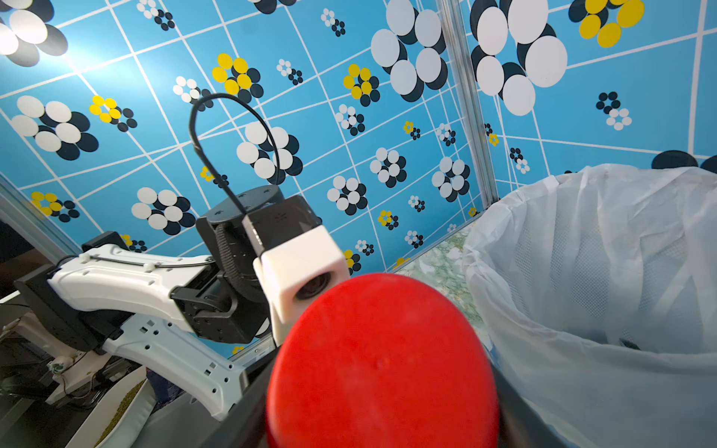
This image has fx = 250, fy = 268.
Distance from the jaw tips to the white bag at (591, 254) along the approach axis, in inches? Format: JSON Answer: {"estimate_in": 8.5}
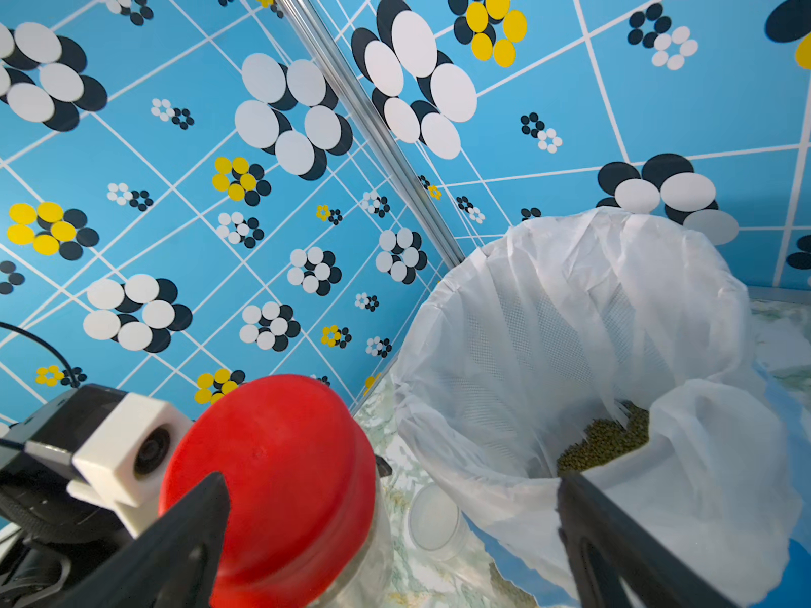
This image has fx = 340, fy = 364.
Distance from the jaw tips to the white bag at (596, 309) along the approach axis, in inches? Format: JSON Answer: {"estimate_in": 9.2}
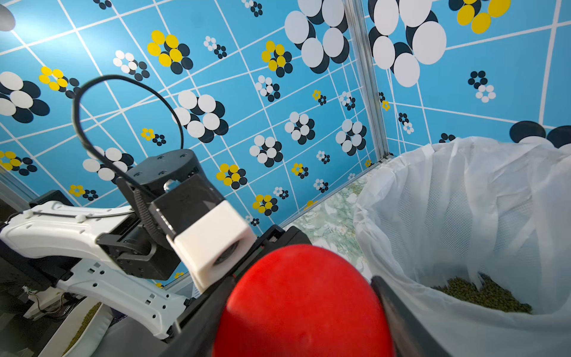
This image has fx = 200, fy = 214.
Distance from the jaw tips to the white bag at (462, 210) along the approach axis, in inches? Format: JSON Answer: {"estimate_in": 8.1}
